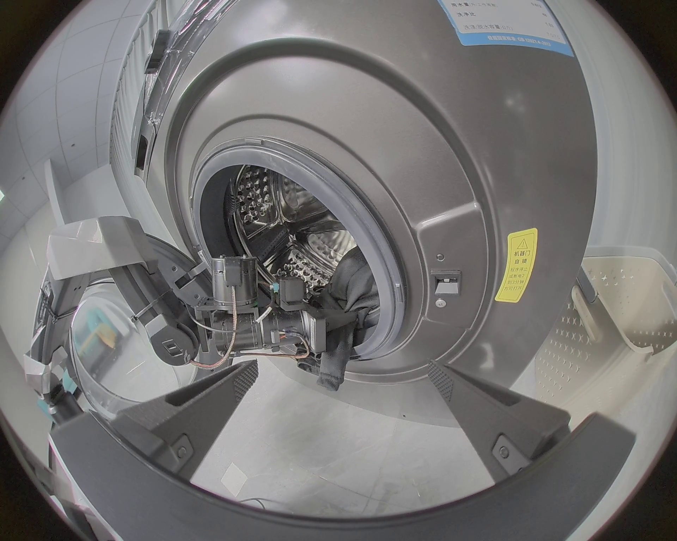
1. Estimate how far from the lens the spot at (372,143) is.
~3.6 inches.
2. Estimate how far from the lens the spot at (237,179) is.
~9.3 inches.
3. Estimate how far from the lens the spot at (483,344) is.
~5.2 inches.
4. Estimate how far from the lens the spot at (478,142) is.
~2.5 inches.
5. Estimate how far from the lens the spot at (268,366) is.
~27.2 inches.
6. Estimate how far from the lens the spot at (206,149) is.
~5.6 inches.
